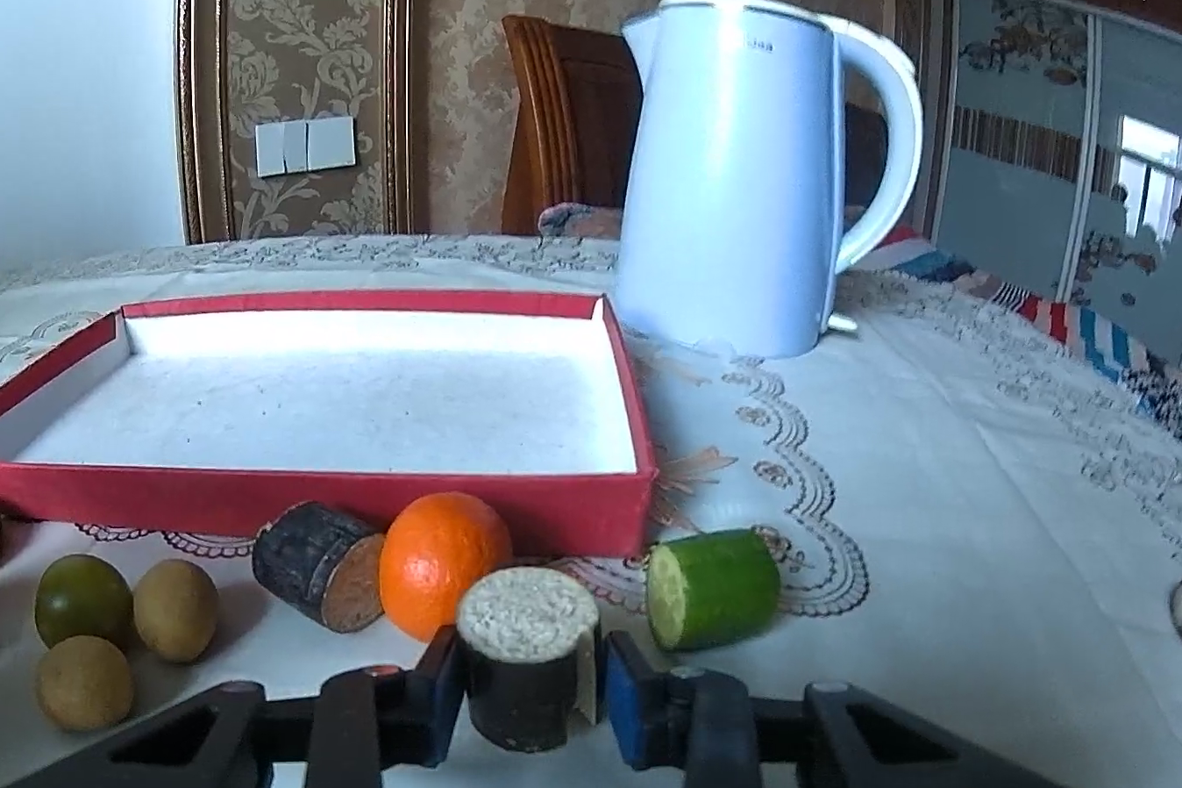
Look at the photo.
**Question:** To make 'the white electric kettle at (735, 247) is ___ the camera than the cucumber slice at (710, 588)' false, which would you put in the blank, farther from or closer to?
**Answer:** closer to

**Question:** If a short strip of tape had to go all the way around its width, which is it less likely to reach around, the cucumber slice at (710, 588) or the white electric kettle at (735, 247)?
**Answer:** the white electric kettle

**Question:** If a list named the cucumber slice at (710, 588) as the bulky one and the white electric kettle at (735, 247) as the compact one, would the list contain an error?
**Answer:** yes

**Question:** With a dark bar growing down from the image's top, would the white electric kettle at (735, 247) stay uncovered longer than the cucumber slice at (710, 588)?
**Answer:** no

